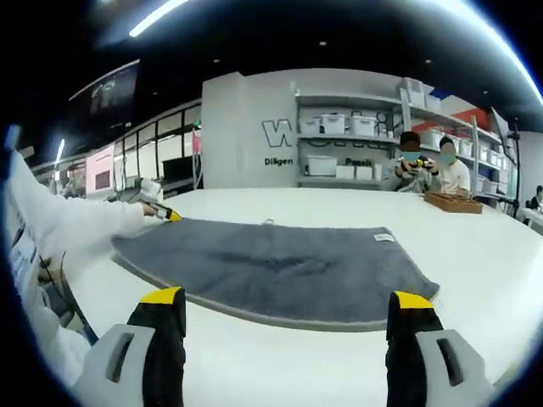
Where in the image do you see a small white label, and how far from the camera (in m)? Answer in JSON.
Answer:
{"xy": [385, 237], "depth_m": 0.391}

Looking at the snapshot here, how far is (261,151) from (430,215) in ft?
8.666

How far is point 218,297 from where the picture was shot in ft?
0.761

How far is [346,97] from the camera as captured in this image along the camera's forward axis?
1.836m

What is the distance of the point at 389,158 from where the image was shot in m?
2.437

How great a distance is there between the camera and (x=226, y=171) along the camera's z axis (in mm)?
2892

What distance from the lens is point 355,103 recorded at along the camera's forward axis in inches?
82.60

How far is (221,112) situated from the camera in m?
2.581

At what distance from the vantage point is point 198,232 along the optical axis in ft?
1.544

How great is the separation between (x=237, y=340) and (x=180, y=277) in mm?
169

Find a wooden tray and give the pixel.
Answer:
(453, 207)

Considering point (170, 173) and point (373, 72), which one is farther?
point (170, 173)

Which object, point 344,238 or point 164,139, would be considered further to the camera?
point 164,139

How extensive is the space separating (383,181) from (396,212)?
0.904 meters

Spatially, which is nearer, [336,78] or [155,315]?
[155,315]

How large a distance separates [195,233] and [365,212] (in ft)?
1.935

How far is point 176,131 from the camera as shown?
343.9 centimetres

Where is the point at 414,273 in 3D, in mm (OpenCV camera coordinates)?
(238, 111, 245)

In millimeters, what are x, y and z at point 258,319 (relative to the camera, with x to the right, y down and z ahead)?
(-30, 137, 198)
